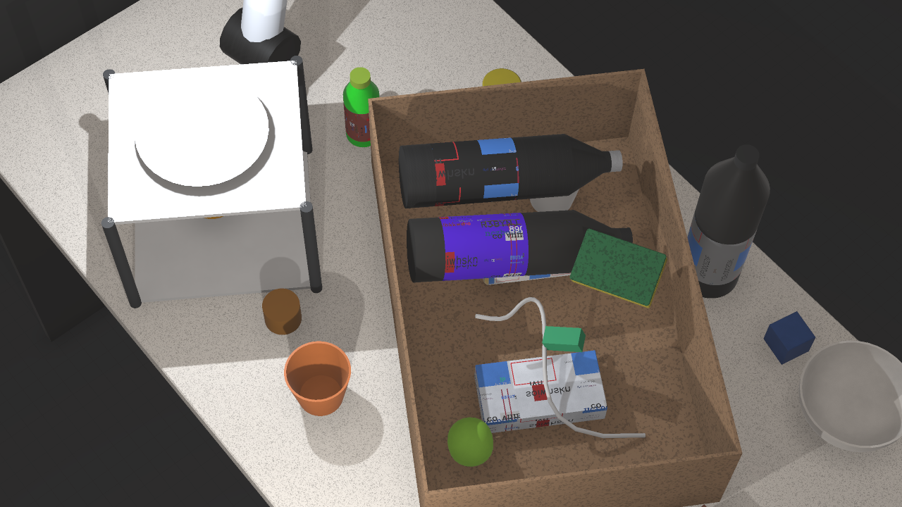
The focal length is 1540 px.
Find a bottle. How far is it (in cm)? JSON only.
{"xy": [727, 220], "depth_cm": 203.4}
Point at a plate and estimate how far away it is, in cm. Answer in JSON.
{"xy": [201, 131], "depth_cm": 207.4}
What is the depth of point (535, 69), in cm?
241.8
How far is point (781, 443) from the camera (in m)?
2.109
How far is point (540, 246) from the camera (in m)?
2.096
